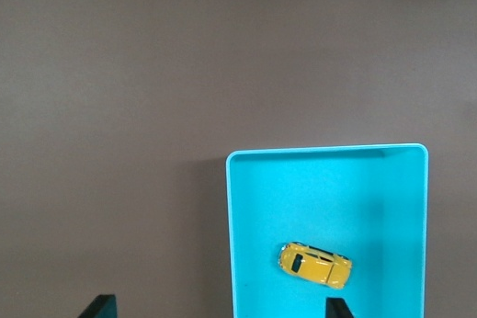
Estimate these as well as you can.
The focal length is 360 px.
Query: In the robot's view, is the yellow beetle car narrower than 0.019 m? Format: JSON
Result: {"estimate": false}
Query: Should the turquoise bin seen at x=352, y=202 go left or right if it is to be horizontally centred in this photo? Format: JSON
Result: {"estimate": "left"}
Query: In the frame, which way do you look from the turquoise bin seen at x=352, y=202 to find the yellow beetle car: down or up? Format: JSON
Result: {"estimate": "down"}
